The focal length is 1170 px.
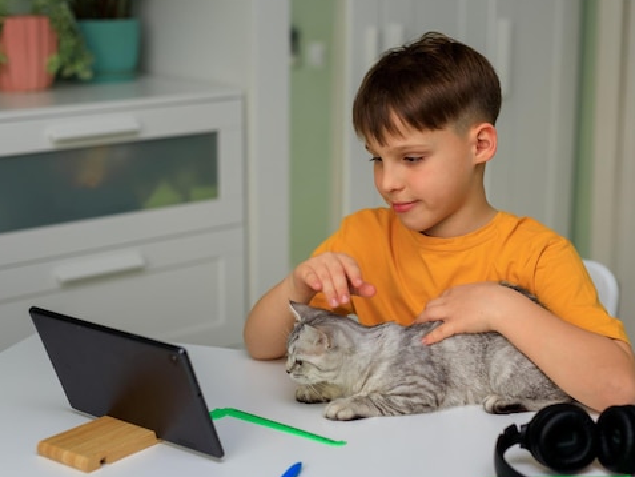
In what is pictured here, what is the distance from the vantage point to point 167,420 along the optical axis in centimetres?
126

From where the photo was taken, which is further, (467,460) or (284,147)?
(284,147)

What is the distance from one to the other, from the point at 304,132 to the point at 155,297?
0.52m

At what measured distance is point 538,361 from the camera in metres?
1.36

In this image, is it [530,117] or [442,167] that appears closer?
[442,167]

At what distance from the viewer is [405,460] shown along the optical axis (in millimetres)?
1226

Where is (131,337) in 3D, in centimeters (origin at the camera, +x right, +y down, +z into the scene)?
(-19, 10, 121)

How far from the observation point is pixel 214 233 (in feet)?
8.84

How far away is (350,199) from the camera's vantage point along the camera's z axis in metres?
2.77

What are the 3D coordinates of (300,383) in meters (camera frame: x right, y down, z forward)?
(-0.02, 0.17, 1.37)

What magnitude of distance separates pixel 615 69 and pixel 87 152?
144cm

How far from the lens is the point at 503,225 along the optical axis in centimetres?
157

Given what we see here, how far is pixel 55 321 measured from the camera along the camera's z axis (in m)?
1.30

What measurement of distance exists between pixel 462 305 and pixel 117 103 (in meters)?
1.31

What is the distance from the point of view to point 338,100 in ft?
9.03

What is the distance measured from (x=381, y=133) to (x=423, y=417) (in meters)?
0.37

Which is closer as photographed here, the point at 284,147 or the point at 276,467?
the point at 276,467

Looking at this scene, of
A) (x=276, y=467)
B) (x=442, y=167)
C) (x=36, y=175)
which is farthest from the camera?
(x=36, y=175)

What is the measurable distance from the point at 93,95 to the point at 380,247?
1.16 m

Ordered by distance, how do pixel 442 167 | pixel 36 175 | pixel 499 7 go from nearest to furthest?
1. pixel 442 167
2. pixel 36 175
3. pixel 499 7

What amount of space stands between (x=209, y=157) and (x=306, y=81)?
29cm

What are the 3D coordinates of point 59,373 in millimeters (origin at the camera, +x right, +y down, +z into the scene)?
(-299, 156, 1358)

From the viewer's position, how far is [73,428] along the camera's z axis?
1.31m
